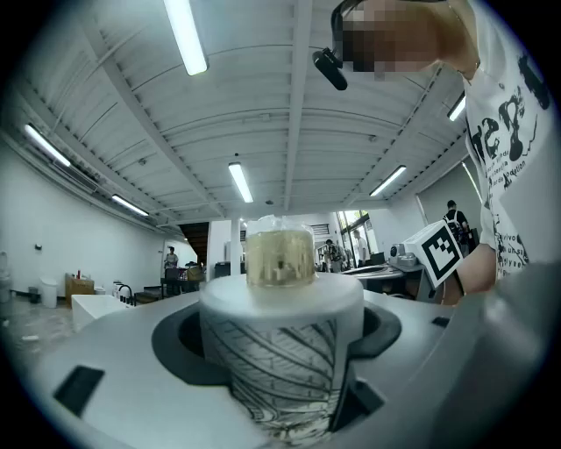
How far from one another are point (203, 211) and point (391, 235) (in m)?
7.570

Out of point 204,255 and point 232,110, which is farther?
point 204,255

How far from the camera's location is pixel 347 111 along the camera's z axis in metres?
1.513

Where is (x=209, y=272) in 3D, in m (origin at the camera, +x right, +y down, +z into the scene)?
(-2.290, 1.577, 3.792)

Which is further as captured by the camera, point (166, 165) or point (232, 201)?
point (232, 201)

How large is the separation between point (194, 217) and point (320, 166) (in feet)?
14.068

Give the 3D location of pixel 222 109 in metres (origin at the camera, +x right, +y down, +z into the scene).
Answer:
(-0.791, -1.517, 1.354)

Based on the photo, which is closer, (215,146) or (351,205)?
(215,146)

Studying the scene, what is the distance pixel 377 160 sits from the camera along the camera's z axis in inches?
99.47

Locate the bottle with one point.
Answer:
(281, 324)

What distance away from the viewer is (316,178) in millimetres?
3154

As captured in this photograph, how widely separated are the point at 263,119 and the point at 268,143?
45.2 cm

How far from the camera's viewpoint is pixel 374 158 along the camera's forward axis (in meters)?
2.479

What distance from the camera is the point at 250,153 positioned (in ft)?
7.192

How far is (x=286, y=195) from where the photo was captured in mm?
3424

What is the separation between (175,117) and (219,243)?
165.82 inches

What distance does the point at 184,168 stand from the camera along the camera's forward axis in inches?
83.92

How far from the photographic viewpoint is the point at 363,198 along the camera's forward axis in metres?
4.572
